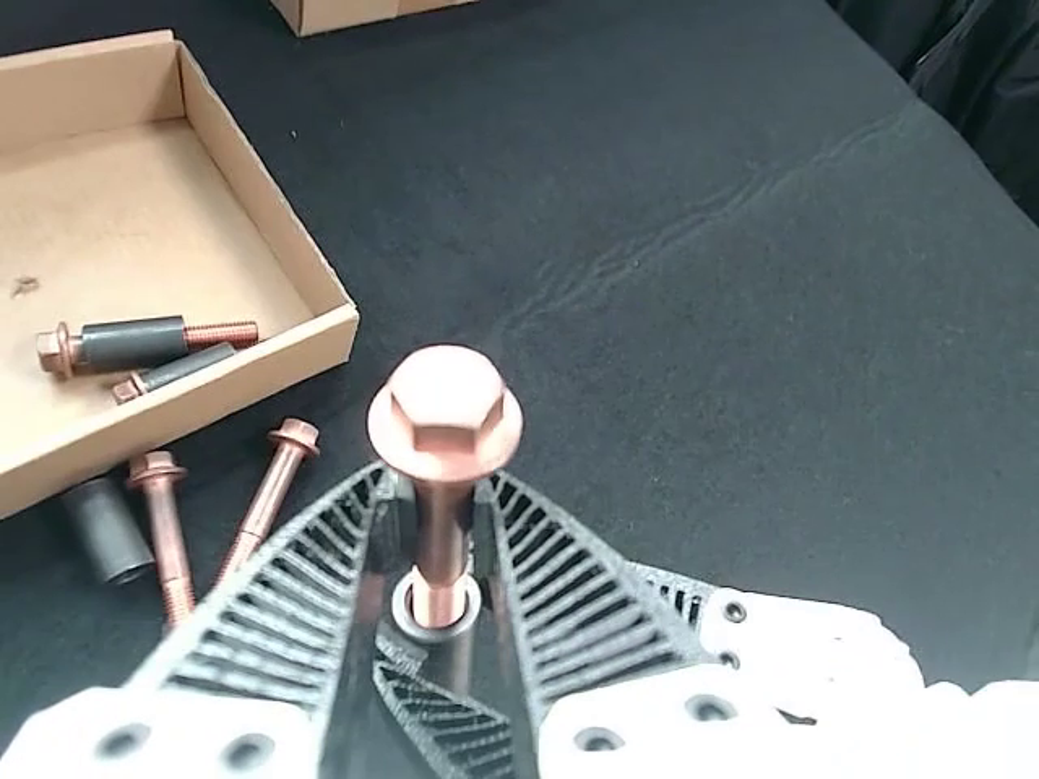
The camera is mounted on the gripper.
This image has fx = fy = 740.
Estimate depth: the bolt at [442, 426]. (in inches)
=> 4.1 in
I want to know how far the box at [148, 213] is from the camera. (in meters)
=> 0.314 m
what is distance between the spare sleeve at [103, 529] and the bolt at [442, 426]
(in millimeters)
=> 194 mm
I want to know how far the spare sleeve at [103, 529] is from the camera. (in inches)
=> 9.7 in
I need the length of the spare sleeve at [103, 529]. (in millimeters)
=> 37 mm
